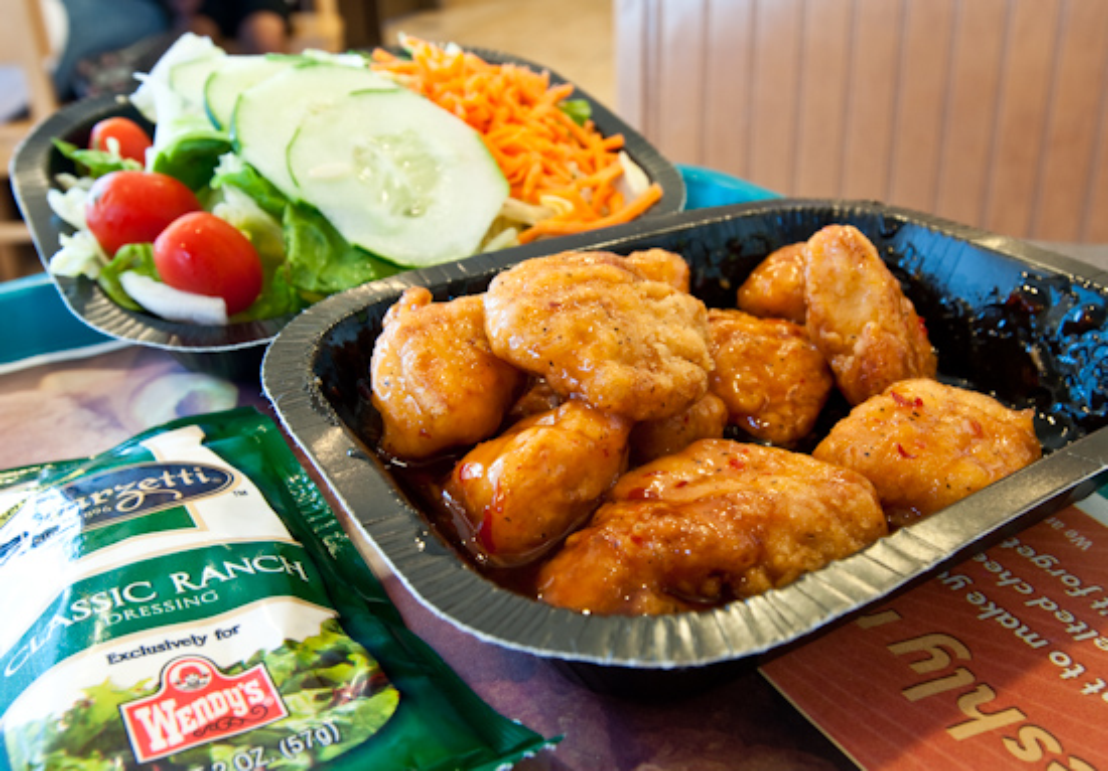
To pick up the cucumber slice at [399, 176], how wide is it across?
I'd put it at 0.052 meters.
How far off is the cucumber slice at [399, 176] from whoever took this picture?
Somewhere near 0.304 meters.
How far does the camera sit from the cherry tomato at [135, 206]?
Estimated at 0.299 meters.
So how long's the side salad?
About 0.143 meters.
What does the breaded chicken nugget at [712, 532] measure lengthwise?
Looks like 0.055 meters.
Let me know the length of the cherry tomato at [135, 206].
That's around 0.026 meters.
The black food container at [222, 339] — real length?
0.144 meters.
